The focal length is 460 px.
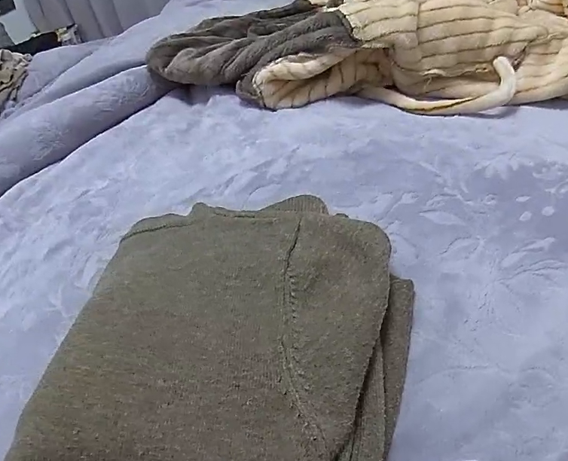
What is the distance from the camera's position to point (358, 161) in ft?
1.307

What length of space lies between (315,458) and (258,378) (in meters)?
0.052

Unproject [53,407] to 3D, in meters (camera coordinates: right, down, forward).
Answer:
(-0.123, 0.085, 0.208)

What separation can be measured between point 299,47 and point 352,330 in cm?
38.0

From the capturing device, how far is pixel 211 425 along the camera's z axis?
203 millimetres

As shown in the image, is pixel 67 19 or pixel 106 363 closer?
pixel 106 363

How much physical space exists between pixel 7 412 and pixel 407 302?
30.1 cm

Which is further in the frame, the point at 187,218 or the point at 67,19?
the point at 67,19

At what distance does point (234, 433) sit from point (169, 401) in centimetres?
3.8

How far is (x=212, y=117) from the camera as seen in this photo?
58.1cm

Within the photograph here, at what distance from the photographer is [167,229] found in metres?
0.355

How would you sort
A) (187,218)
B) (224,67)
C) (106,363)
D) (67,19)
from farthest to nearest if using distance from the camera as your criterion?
(67,19) > (224,67) > (187,218) > (106,363)

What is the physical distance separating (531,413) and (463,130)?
294 millimetres

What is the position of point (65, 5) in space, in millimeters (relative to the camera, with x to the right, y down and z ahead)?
(-1035, -1162, 1889)

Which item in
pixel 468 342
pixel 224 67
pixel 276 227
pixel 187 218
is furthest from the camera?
pixel 224 67

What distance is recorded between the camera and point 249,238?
0.318 metres

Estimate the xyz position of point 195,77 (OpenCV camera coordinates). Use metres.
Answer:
(-0.124, -0.223, 0.632)

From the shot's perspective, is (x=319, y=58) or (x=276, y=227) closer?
(x=276, y=227)

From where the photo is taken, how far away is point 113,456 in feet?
0.622

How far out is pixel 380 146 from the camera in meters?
0.409

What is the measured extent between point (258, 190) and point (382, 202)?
10.9 cm

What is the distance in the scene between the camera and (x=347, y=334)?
0.792ft

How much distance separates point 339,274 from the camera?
0.907 ft
